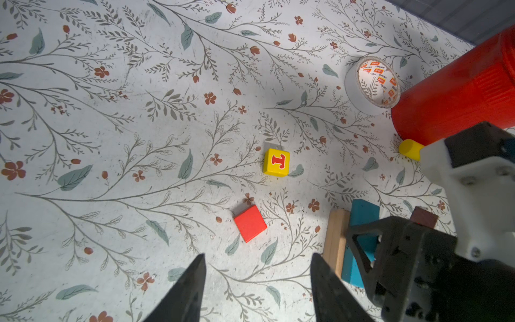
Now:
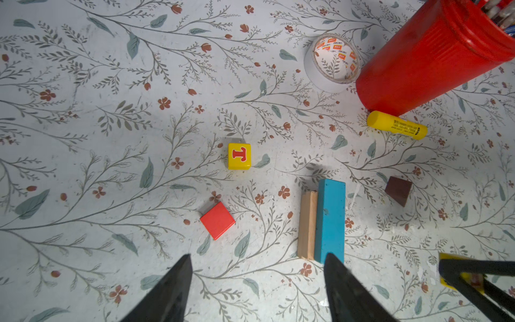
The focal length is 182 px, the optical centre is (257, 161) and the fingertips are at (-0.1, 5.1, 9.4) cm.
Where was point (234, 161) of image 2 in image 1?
[272, 167]
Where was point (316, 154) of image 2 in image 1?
[347, 173]
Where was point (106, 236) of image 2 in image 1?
[141, 221]
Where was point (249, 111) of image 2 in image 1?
[289, 120]
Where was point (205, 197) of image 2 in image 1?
[238, 198]
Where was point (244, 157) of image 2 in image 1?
[283, 164]
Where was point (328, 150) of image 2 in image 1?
[359, 170]
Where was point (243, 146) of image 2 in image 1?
[283, 153]
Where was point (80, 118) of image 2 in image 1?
[129, 100]
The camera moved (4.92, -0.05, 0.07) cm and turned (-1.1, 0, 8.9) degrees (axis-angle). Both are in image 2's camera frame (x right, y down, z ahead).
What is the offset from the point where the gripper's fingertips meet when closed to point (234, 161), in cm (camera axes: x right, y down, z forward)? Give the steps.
Same point in image 1: (272, 167)
Lens distortion: small
Corrected for the turn = (272, 167) rotated by (1.1, 0, -8.9) degrees = (272, 161)
Disparity in x = 272 - 234 = 38 px
Pixels from centre = 272 - 257 = 15 px
Depth = (focal length × move right - pixels from centre × move ahead) / disparity = (182 × 4.92 - 15 × 0.07) / 38 = (895.44 - 1.05) / 38 = 894.39 / 38 = 23.5 cm
Right of the camera = (x - centre x) × depth / focal length = (234 - 257) × 23.5 / 182 = -3.0 cm
Down from the camera = (y - centre y) × depth / focal length = (161 - 161) × 23.5 / 182 = 0.0 cm
Offset = (right, down, depth) - fingertips = (-3.0, 0.0, 23.5) - (-0.1, 5.1, 9.4) = (-2.9, -5.1, 14.1) cm
Between the fingers? no
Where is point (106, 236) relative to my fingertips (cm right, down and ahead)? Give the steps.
Same point in image 1: (141, 221)
Lens distortion: small
Corrected for the turn = (141, 221) rotated by (1.1, 0, -8.9) degrees = (152, 234)
Disparity in x = 152 - 106 = 46 px
Pixels from centre = 152 - 257 = -105 px
Depth = (focal length × move right - pixels from centre × move ahead) / disparity = (182 × 4.92 - (-105) × 0.07) / 46 = (895.44 - (-7.35)) / 46 = 902.79 / 46 = 19.6 cm
Right of the camera ≈ -16.4 cm
Down from the camera ≈ 7.6 cm
Offset = (right, down, depth) - fingertips = (-16.4, 7.6, 19.6) - (-0.1, 5.1, 9.4) = (-16.3, 2.5, 10.2) cm
Between the fingers? no
